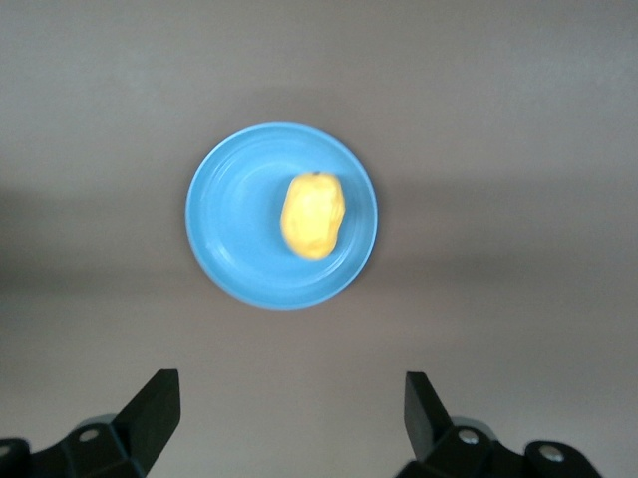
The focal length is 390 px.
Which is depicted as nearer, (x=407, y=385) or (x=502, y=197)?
(x=407, y=385)

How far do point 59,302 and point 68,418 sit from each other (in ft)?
0.54

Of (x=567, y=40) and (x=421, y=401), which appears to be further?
(x=567, y=40)

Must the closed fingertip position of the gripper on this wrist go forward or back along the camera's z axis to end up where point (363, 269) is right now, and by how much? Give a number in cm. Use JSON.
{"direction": "forward", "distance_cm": 27.6}

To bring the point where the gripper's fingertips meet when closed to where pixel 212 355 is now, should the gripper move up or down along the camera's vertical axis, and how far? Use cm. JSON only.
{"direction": "down", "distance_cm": 8.0}

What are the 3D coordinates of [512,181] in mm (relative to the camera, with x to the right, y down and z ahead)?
(206, -64, 414)

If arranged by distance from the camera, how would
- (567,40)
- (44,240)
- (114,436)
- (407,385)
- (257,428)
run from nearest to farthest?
(114,436) → (407,385) → (567,40) → (44,240) → (257,428)

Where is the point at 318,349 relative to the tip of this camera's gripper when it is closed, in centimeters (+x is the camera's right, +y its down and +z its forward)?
(0.7, 7.2, 30.3)

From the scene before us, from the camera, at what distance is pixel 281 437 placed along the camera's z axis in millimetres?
503

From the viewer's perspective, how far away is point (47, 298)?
1.473ft

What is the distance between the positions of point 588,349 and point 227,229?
45.6 cm

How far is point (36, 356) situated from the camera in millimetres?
470

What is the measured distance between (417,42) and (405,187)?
0.14m

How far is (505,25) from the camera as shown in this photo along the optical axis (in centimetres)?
37.2

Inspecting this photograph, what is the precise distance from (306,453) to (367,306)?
227mm

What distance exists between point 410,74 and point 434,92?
1.20 inches

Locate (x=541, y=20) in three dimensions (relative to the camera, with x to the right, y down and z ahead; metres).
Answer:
(0.214, -0.214, 0.371)

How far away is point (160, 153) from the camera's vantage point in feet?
1.33

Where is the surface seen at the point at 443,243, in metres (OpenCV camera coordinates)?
(0.136, 0.003, 0.432)

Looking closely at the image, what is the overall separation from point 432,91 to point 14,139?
43.6 centimetres

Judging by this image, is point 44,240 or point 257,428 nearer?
point 44,240

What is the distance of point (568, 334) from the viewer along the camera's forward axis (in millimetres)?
463

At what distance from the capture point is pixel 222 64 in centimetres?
38.1

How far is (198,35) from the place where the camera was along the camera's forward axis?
1.227 ft

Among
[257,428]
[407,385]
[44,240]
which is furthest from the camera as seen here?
[257,428]

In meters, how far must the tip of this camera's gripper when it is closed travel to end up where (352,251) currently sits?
0.26

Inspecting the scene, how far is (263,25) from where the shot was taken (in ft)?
1.22
